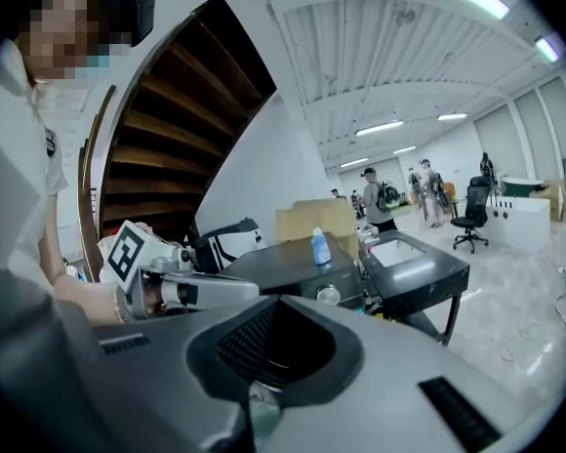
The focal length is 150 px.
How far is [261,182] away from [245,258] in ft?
3.369

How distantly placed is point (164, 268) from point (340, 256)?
18.21 inches

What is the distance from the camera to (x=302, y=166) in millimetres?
1487

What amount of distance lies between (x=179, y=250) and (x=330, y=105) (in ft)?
9.039

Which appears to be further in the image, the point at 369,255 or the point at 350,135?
the point at 350,135

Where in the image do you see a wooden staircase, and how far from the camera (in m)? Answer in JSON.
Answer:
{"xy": [173, 137], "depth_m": 0.911}

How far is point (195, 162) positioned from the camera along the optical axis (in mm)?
1405

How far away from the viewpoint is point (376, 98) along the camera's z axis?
1.774 metres

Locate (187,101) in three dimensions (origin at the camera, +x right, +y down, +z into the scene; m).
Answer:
(-0.758, -0.993, 0.826)

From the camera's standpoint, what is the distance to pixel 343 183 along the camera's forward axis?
15.735 feet

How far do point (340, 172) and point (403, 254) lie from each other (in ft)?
14.935

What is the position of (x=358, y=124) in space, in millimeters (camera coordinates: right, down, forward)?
(1740, -2331, 2743)

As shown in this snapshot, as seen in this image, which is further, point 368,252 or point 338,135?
point 338,135

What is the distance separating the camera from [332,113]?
87.83 inches

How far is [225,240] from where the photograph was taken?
1291mm

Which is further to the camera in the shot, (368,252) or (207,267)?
(207,267)

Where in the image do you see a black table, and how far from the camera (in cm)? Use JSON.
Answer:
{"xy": [416, 264], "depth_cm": 64.9}

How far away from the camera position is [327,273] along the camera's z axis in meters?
0.377

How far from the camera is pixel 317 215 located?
999mm
